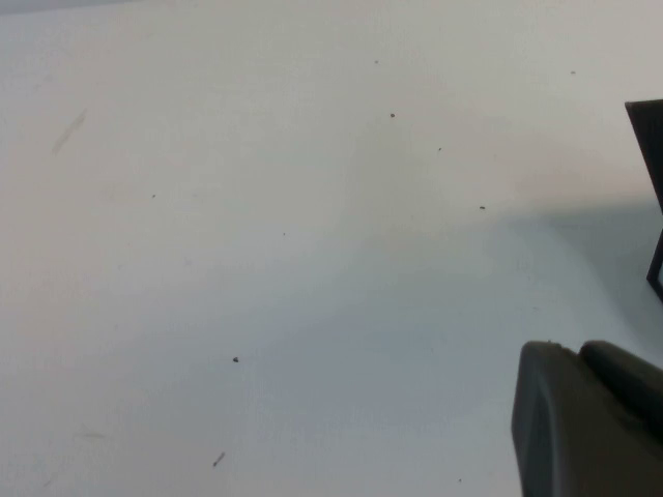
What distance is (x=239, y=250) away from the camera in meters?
0.318

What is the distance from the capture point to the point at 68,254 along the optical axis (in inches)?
13.05

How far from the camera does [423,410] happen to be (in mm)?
243

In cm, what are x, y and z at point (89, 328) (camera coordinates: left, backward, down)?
(11.2, -29.5, 3.4)

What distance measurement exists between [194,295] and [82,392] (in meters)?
0.065

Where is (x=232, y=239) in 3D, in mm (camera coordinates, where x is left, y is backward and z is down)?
(49, -324, -9)

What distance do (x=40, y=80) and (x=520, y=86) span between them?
339mm

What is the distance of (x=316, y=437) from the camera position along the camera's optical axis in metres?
0.241

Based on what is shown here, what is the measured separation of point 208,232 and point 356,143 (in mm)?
102

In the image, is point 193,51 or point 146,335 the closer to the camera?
point 146,335

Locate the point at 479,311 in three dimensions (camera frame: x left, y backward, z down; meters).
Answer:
(-0.066, -0.273, 0.024)

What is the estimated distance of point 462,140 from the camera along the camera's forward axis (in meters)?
0.354

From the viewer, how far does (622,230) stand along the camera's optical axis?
294 millimetres

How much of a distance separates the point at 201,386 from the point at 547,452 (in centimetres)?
21.2

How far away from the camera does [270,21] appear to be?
48.6cm

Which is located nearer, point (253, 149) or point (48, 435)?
point (48, 435)

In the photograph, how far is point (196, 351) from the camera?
0.279 meters

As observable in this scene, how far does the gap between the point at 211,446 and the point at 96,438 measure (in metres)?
0.049

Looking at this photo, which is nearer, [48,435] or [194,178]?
[48,435]

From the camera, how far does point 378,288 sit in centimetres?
28.9

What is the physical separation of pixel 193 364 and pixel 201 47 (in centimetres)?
28.5
